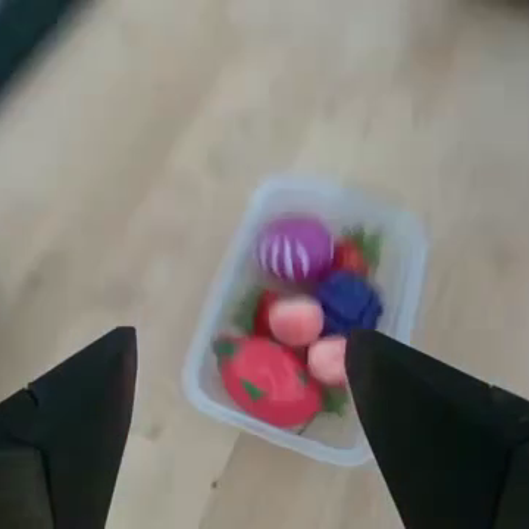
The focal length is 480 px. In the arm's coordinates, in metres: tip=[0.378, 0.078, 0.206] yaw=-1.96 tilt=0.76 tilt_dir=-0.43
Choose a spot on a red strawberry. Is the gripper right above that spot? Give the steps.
Red strawberry: pixel (272, 388)
Spot straight below the gripper: (206, 432)
Error right in the image ≈ 0.035 m
Error up in the image ≈ 0.020 m
Image right, in the arm's axes = (cos(yaw), sin(yaw)) = (cos(-1.96), sin(-1.96)) = (-0.379, -0.925)
Image up, in the arm's axes = (-sin(yaw), cos(yaw)) = (0.925, -0.379)
Move = error right * image right + error up * image up = 0.035 * (-0.379, -0.925) + 0.020 * (0.925, -0.379) = (0.005, -0.040) m
Goal = tip + move = (0.378, 0.078) + (0.005, -0.040) = (0.383, 0.038) m
Distance to move = sqrt(0.005^2 + (-0.040)^2) = 0.040 m
Lined up (within 0.02 m)? 0.040 >= 0.02, so no
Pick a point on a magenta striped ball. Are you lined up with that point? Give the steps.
Magenta striped ball: pixel (294, 244)
Spot straight below the gripper: (206, 432)
Error right in the image ≈ 0.054 m
Error up in the image ≈ 0.110 m
Image right, in the arm's axes = (cos(yaw), sin(yaw)) = (cos(-1.96), sin(-1.96)) = (-0.379, -0.925)
Image up, in the arm's axes = (-sin(yaw), cos(yaw)) = (0.925, -0.379)
Move = error right * image right + error up * image up = 0.054 * (-0.379, -0.925) + 0.110 * (0.925, -0.379) = (0.081, -0.092) m
Goal = tip + move = (0.378, 0.078) + (0.081, -0.092) = (0.459, -0.014) m
Distance to move = sqrt(0.081^2 + (-0.092)^2) = 0.123 m
Lined up (within 0.02 m)? 0.123 >= 0.02, so no
